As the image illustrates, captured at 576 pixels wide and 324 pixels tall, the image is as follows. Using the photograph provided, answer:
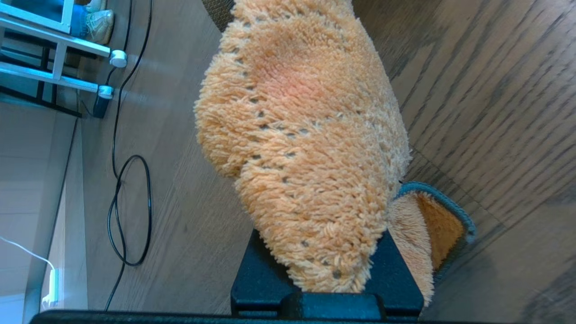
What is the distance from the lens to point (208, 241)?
40.0cm

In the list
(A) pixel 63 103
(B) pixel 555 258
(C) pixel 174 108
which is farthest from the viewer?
(A) pixel 63 103

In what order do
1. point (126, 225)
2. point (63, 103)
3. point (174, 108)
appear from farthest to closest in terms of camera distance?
point (63, 103), point (126, 225), point (174, 108)

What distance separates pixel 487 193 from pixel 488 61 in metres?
0.08

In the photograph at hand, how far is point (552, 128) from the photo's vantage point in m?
0.15

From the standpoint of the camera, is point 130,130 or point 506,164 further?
point 130,130

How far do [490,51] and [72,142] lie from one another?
2.10 metres

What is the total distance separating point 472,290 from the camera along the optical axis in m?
0.17

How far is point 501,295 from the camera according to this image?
0.16m

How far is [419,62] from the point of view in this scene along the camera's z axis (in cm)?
20.8

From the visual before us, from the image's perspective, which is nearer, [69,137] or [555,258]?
[555,258]

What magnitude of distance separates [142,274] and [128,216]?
18.1 centimetres

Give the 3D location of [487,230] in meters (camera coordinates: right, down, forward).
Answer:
(0.113, 0.040, 0.166)

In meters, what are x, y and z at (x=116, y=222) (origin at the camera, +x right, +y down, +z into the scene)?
(-0.478, 0.172, 0.798)

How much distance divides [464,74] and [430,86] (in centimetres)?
2.1

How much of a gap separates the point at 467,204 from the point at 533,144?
46 millimetres

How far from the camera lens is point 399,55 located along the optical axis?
22.1cm

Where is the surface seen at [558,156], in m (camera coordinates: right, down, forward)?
(0.136, -0.002, 0.147)

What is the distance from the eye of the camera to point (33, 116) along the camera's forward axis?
1610 millimetres

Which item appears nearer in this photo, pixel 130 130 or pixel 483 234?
pixel 483 234

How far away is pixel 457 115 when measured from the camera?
185mm

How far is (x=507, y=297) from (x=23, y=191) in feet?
7.56

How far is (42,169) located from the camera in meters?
1.73
